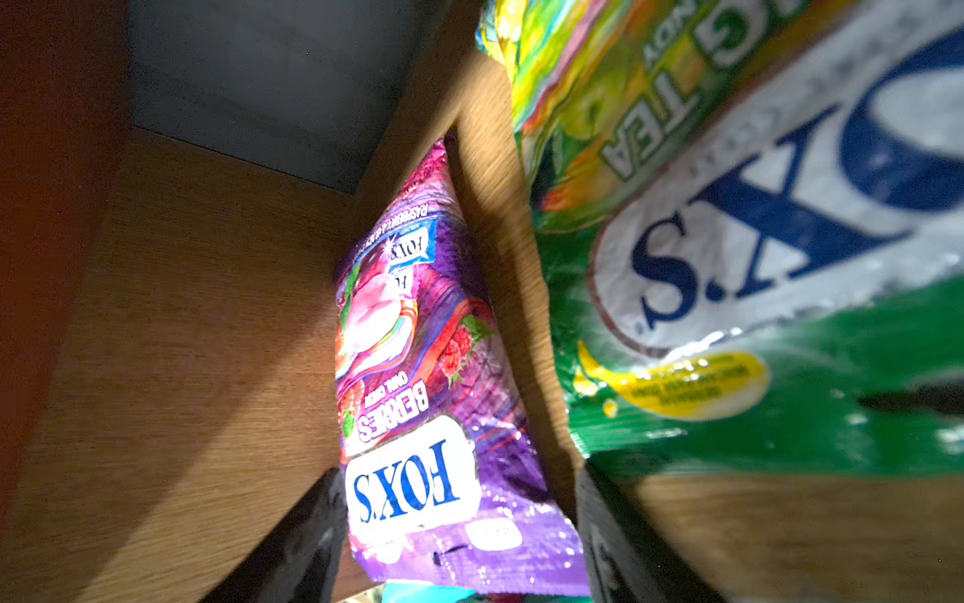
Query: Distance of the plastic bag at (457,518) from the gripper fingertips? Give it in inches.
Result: ~1.4 inches.
